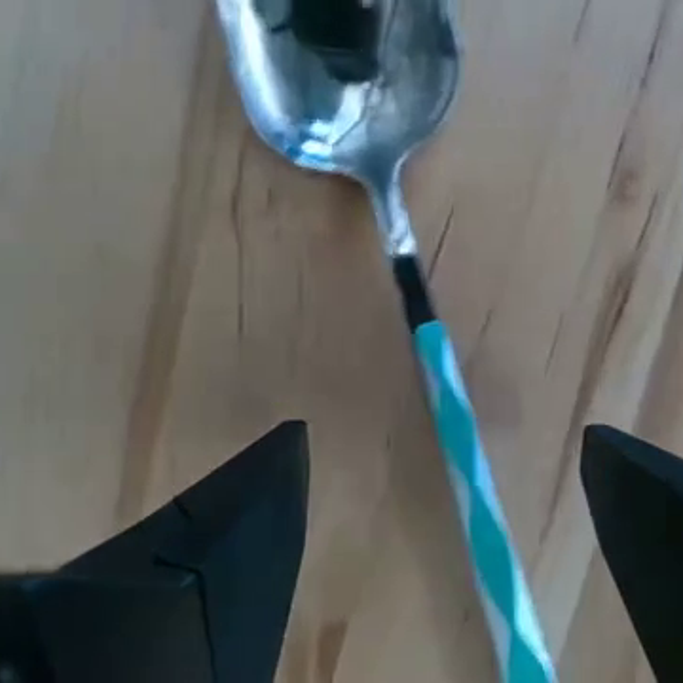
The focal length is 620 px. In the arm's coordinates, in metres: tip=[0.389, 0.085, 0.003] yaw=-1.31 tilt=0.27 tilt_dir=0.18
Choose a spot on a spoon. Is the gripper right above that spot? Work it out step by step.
Spoon: at (450, 408)
Spot straight below the gripper: (464, 446)
Error right in the image ≈ -0.002 m
Error up in the image ≈ 0.007 m
Image right, in the arm's axes = (cos(yaw), sin(yaw)) = (cos(-1.31), sin(-1.31)) = (0.258, -0.966)
Image up, in the arm's axes = (-sin(yaw), cos(yaw)) = (0.966, 0.258)
Move = error right * image right + error up * image up = -0.002 * (0.258, -0.966) + 0.007 * (0.966, 0.258) = (0.006, 0.004) m
Target = tip + move = (0.389, 0.085) + (0.006, 0.004) = (0.395, 0.089) m
Length of the move = sqrt(0.006^2 + 0.004^2) = 0.007 m
Lined up (within 0.02 m)? 0.007 < 0.02, so yes
